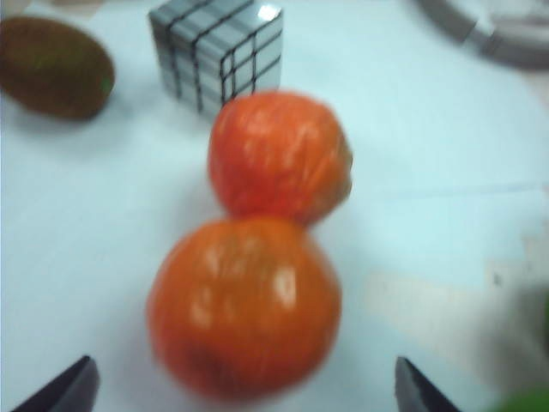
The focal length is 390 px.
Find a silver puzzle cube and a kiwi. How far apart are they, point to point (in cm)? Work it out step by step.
Silver puzzle cube: pixel (218, 46), depth ≈ 21.2 cm
Kiwi: pixel (56, 70), depth ≈ 21.5 cm
Offset in the image plane ≈ 9.0 cm
Depth offset = 21.5 − 21.2 = 0.3 cm
Distance = √(offset in the image plane² + depth offset²) = √(9.0² + 0.3²) = 9.0 cm
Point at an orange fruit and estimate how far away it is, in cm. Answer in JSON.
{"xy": [244, 302], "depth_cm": 12.7}
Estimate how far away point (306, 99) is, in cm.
18.1
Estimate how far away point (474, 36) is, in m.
0.317
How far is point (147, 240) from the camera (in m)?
0.211
